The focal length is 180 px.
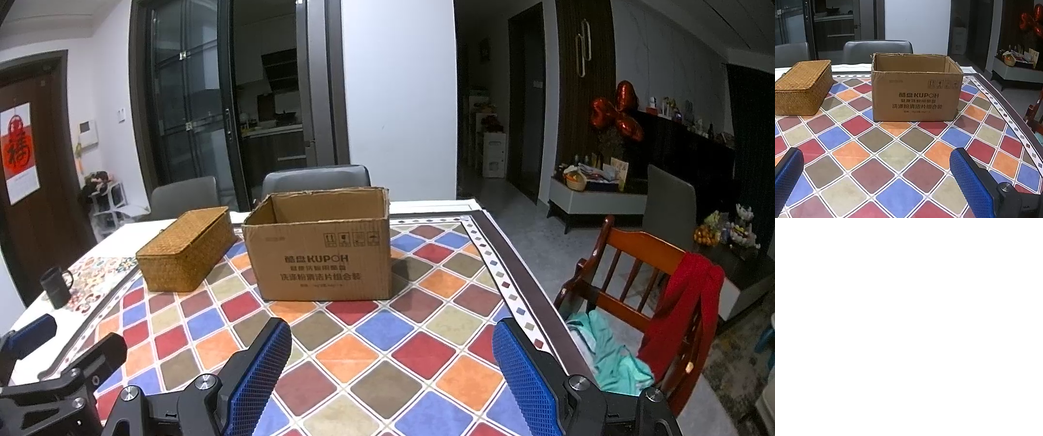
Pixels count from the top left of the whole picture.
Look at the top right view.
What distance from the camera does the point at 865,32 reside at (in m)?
1.63

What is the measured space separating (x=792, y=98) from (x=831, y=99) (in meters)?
0.14

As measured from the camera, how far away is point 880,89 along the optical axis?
0.43 meters

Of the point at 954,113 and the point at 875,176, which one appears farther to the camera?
the point at 954,113

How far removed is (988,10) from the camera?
2520 millimetres

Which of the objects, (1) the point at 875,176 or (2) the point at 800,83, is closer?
(1) the point at 875,176

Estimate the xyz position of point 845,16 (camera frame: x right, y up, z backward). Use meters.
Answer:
(-1.160, 1.776, -2.963)

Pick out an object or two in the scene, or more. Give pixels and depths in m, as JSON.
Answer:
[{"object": "worktop", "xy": [990, 130], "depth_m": 0.489}, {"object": "cardboard box", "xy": [915, 88], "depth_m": 0.439}]

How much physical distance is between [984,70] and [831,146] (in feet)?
9.92

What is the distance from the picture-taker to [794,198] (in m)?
0.26

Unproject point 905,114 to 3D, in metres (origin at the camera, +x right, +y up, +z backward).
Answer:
(-0.008, -0.014, -0.483)

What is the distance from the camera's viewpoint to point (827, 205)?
27.0 centimetres

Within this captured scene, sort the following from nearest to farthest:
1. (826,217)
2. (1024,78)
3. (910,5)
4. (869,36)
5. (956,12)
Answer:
(826,217), (910,5), (869,36), (1024,78), (956,12)

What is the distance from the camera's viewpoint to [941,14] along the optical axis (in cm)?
143.4

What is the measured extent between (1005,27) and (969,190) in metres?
2.84

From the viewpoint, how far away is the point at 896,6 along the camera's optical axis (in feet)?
4.45

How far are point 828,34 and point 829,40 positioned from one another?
13.7 centimetres

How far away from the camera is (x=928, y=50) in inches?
63.44
